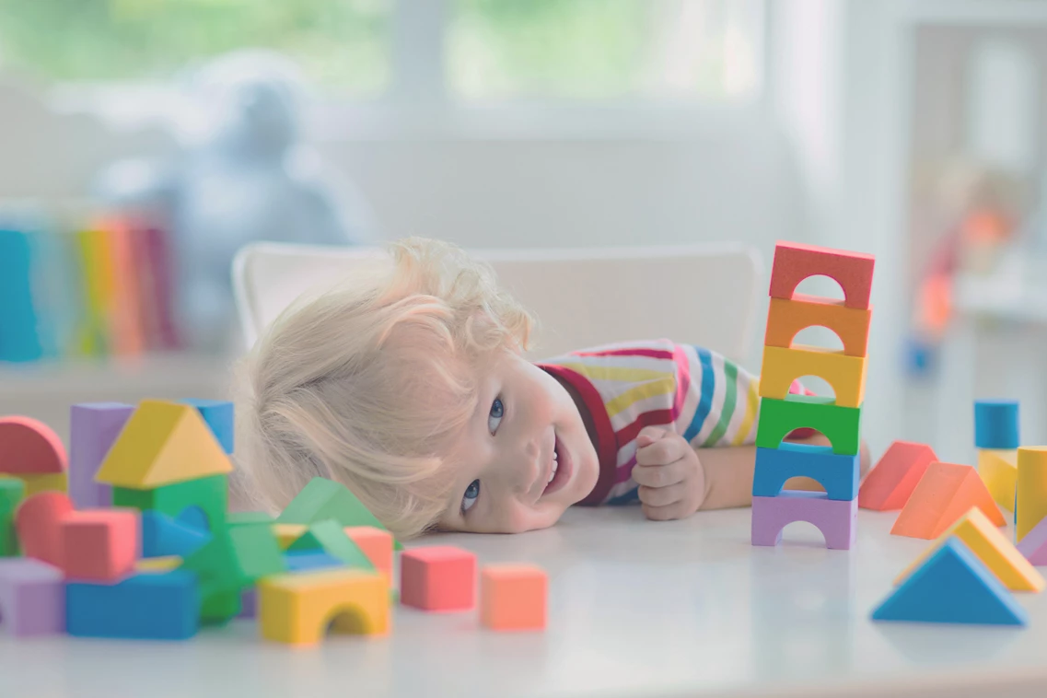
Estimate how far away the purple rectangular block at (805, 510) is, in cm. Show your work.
Opposite edges: (751, 515), (856, 521)
True span ≈ 6.3 cm
Span in the image = √((856 − 751)² + (521 − 515)²) = 105 px
Focal length ≈ 2980 px
Distance from the camera = focal length × true span / span in the image = 2980 × 6.3 / 105 = 178.8 cm
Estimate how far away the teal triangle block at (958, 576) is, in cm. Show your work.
Opposite edges: (871, 612), (1027, 618)
True span ≈ 8.3 cm
Span in the image = √((1027 − 871)² + (618 − 612)²) = 156 px
Distance from the camera = focal length × true span / span in the image = 2980 × 8.3 / 156 = 158.6 cm
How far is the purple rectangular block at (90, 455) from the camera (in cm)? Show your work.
Opposite edges: (102, 402), (100, 507)
True span ≈ 6.0 cm
Span in the image = √((102 − 100)² + (507 − 402)²) = 105 px
Distance from the camera = focal length × true span / span in the image = 2980 × 6.0 / 105 = 170.3 cm
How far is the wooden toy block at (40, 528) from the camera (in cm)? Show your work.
Opposite edges: (55, 491), (55, 566)
True span ≈ 4.1 cm
Span in the image = 566 − 491 = 75 px
Distance from the camera = focal length × true span / span in the image = 2980 × 4.1 / 75 = 162.9 cm
